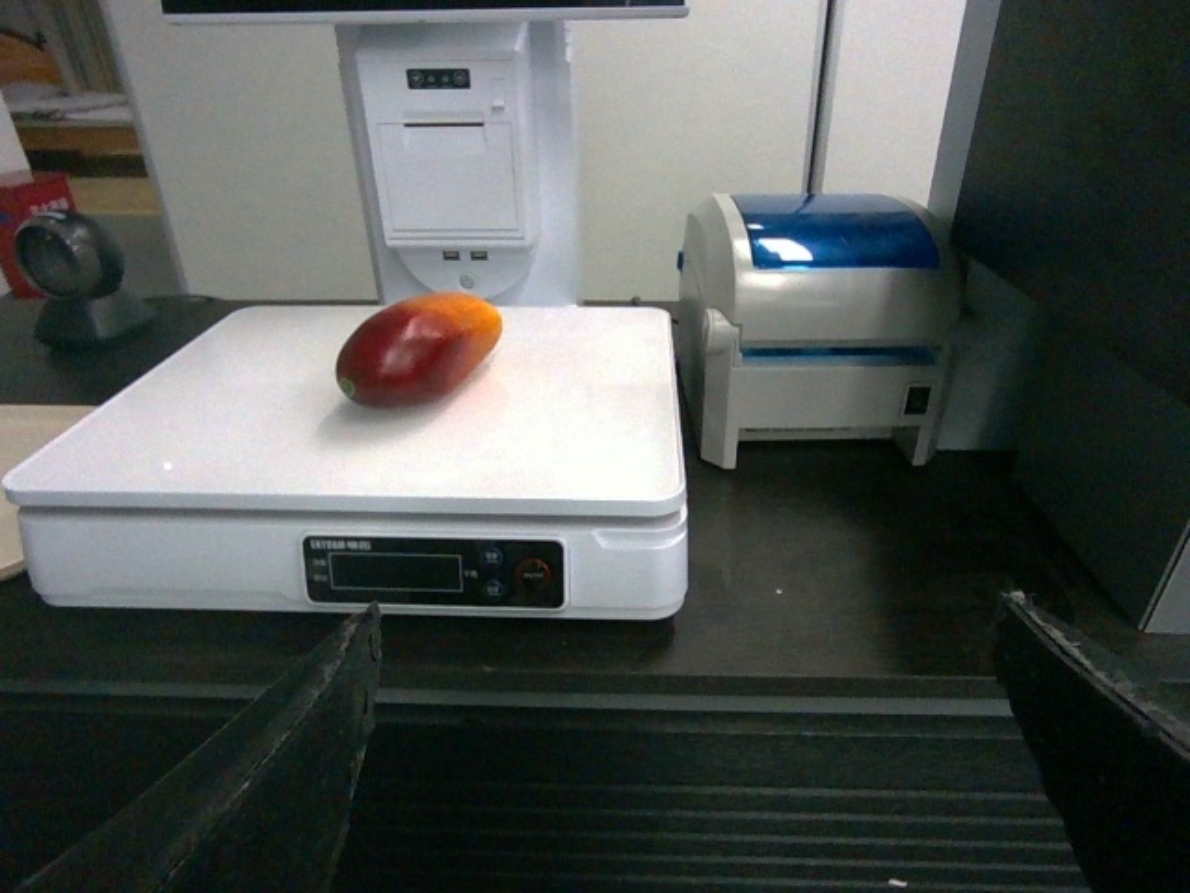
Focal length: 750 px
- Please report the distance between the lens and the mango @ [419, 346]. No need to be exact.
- about 0.42 m
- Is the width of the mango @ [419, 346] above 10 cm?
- no
